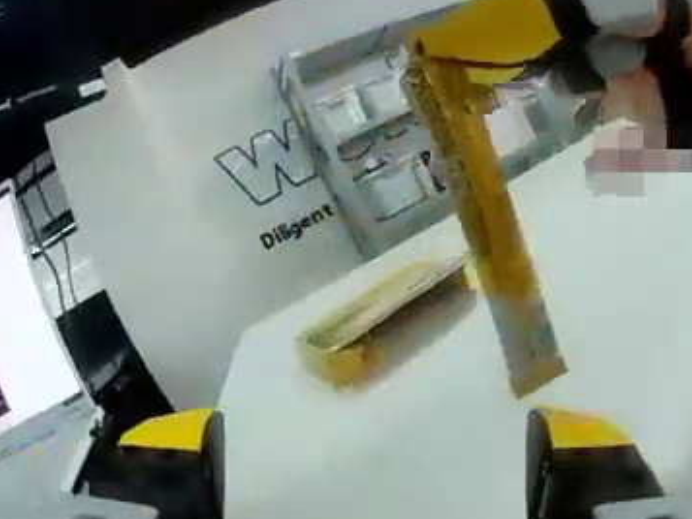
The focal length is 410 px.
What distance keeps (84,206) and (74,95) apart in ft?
8.106

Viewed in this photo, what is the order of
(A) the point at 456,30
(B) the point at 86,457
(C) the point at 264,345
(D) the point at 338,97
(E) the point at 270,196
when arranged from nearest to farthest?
(A) the point at 456,30 < (B) the point at 86,457 < (C) the point at 264,345 < (D) the point at 338,97 < (E) the point at 270,196

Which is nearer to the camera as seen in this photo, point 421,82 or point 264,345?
point 421,82

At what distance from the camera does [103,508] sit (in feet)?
0.198

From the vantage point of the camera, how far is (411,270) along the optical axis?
0.624 meters

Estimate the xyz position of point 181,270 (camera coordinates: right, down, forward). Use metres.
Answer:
(-1.077, 0.083, 2.517)

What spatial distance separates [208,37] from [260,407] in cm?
286.3

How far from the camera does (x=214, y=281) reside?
2.593 meters

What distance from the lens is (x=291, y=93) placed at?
2.594 meters

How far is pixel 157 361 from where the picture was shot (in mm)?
2495

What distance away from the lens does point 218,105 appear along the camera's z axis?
8.546 ft

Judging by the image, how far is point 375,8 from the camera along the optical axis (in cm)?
276.7

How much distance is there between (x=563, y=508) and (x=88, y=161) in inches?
115.96

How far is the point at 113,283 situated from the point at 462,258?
2.527 metres

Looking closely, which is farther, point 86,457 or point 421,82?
point 86,457

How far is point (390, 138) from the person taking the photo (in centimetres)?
280.7

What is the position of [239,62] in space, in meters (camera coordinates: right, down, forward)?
(-0.795, -1.384, 2.617)

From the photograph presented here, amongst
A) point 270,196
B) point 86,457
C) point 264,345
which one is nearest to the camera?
point 86,457

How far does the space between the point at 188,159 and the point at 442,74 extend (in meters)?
2.769

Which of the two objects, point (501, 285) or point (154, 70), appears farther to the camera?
point (154, 70)

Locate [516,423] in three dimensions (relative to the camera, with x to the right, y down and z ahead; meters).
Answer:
(0.120, 0.121, 0.260)

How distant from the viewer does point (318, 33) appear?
8.884 feet

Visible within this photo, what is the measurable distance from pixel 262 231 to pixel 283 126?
0.735m
